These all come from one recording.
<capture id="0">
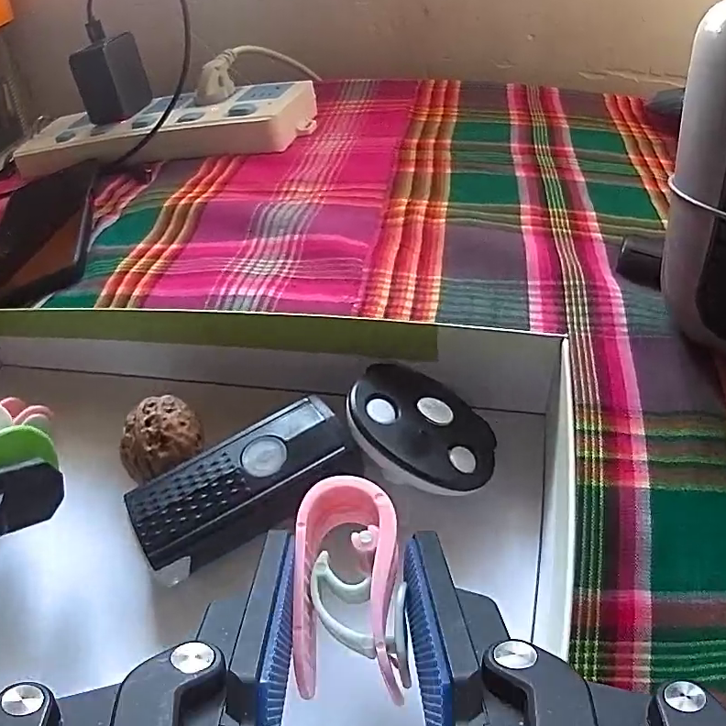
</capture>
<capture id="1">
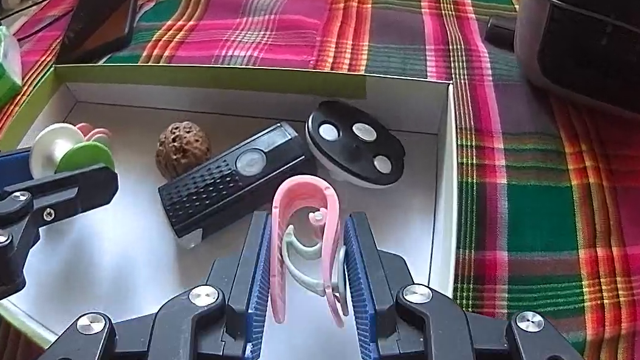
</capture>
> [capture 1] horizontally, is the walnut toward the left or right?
left
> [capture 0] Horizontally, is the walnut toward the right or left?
left
